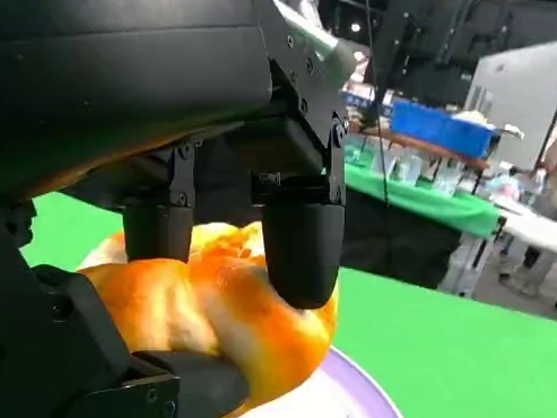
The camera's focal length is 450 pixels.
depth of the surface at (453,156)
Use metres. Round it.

About 1.0 metres.

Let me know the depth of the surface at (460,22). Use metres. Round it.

Somewhere near 2.2 metres.

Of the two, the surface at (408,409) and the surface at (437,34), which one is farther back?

The surface at (437,34), I'd say.

